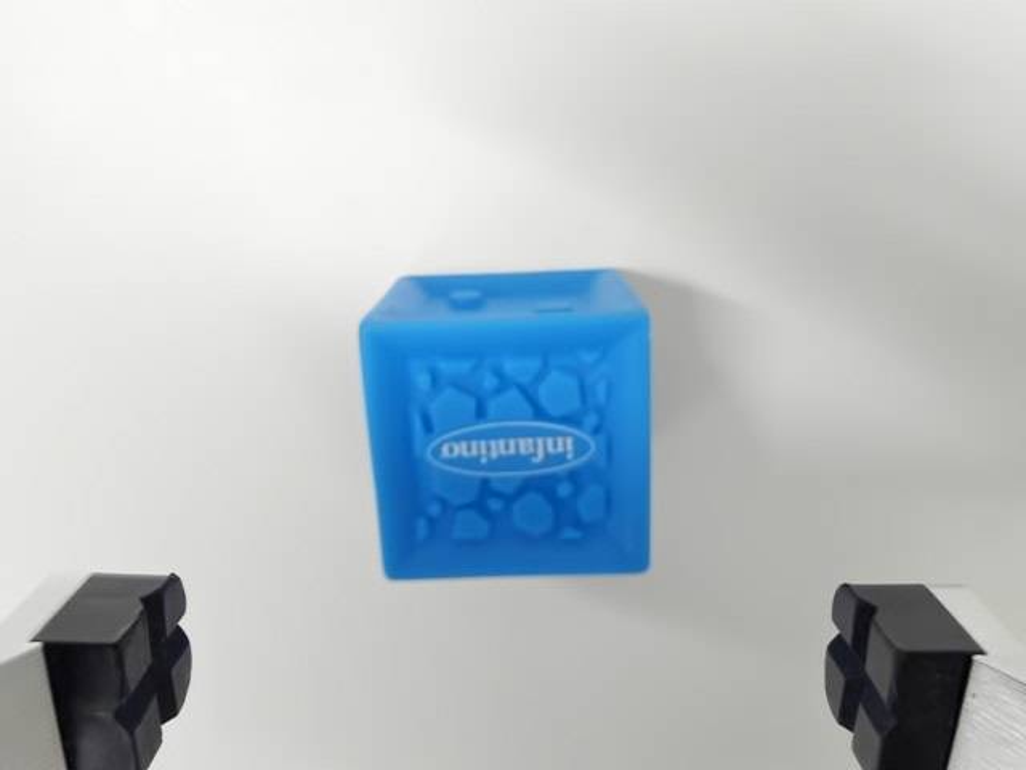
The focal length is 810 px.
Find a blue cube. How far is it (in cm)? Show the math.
Pixel: (507, 380)
Opposite edges: (370, 428), (648, 420)
Span in the image = √((648 − 370)² + (428 − 420)²) = 278 px
Physical span ≈ 5.3 cm
Distance = focal length × physical span / span in the image = 810 × 5.3 / 278 = 15.4 cm
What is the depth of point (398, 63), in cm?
18.5
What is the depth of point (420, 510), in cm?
16.0
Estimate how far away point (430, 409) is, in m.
0.155
